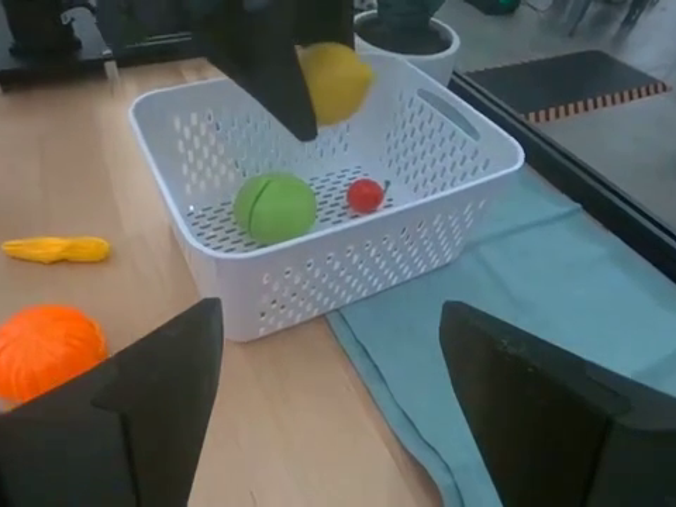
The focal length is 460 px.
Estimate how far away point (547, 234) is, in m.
0.333
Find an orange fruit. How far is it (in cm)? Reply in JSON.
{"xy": [47, 345], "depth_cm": 21.6}
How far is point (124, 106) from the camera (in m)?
0.428
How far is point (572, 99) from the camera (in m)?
2.218
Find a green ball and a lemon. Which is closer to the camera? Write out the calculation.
Green ball: pixel (275, 204), depth ≈ 28.6 cm
Lemon: pixel (338, 75), depth ≈ 24.1 cm
Compare the depths: 24.1 < 28.6
Closer to the camera: lemon
